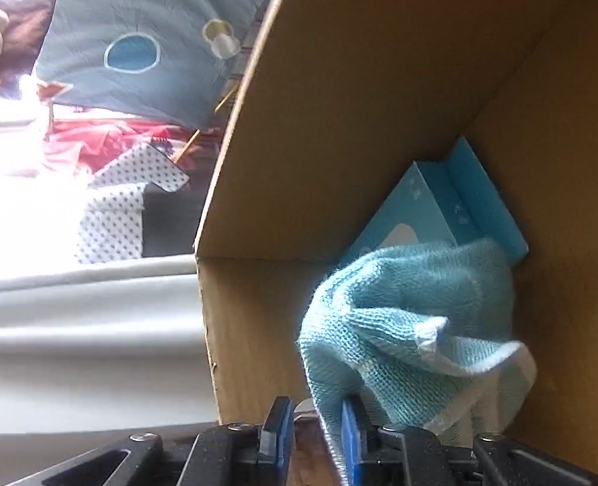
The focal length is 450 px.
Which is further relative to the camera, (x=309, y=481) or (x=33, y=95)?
(x=33, y=95)

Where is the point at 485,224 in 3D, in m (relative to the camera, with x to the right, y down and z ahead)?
(0.071, -0.009, 0.162)

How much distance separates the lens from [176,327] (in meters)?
1.037

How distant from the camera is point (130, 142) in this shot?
187.1 centimetres

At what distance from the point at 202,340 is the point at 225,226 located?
878 millimetres

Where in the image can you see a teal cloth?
[411, 312]

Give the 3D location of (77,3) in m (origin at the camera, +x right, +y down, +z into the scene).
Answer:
(-0.793, -0.886, 1.293)

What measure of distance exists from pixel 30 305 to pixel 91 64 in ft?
3.428

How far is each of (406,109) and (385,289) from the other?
8.5 centimetres

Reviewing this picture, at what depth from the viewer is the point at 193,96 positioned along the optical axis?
5.887ft

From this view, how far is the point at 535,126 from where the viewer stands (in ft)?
0.468

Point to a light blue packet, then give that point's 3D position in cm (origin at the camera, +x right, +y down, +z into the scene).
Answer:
(441, 205), at (5.5, -1.6, 16.8)

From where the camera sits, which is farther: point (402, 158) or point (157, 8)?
point (157, 8)

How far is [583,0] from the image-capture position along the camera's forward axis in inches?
4.52

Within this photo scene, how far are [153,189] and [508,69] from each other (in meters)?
1.325

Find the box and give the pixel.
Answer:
(441, 44)

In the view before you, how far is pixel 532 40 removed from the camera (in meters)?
0.139

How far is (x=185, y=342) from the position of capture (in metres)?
1.039

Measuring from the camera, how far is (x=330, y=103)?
16.4 cm

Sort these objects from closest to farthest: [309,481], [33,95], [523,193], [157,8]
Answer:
[523,193] → [309,481] → [157,8] → [33,95]
